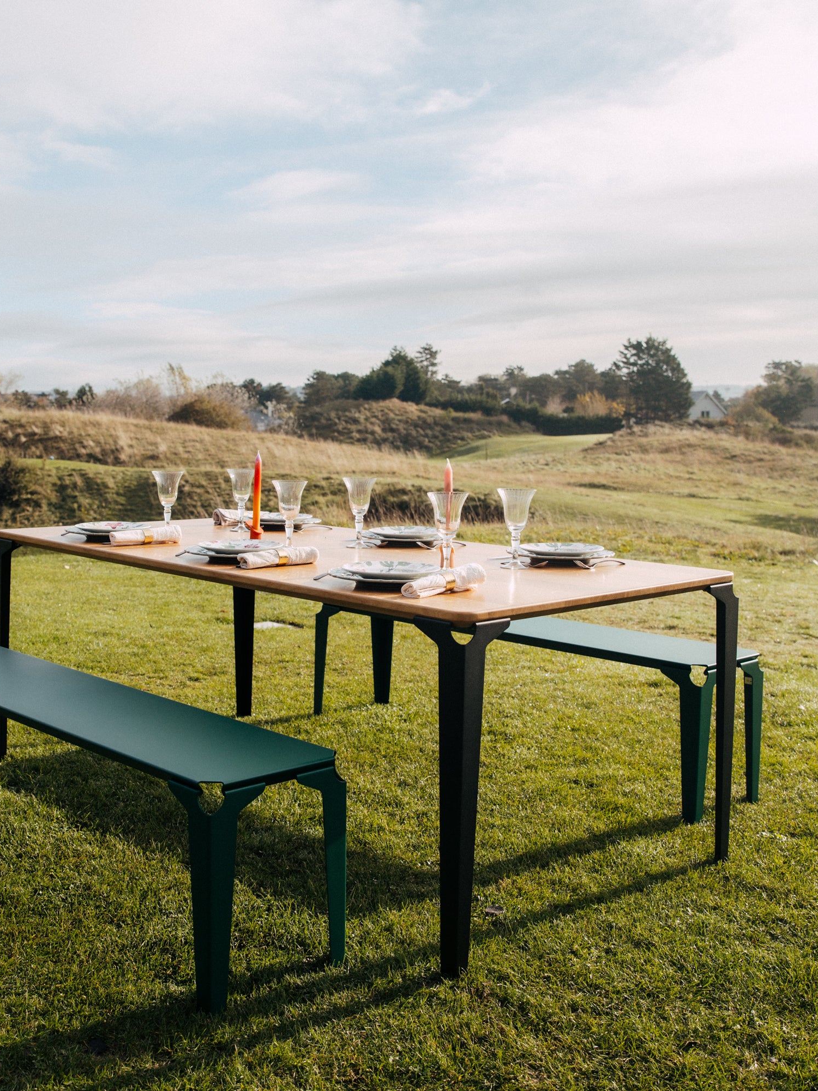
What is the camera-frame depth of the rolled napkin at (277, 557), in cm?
326.4
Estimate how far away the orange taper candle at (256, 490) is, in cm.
357.7
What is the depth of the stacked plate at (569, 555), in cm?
322.3
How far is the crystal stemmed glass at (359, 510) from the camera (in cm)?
327.9
